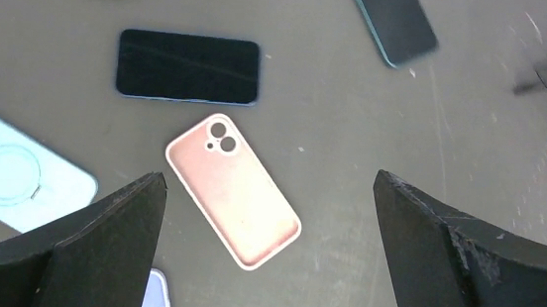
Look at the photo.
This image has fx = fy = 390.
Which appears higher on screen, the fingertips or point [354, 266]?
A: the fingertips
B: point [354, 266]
A
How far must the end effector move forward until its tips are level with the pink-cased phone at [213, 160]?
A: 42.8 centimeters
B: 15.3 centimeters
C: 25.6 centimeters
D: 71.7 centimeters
B
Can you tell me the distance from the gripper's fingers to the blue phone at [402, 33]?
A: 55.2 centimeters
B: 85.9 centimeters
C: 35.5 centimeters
C
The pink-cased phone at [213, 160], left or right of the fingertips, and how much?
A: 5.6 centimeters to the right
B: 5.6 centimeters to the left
B
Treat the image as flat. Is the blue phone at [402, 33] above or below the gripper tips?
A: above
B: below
A
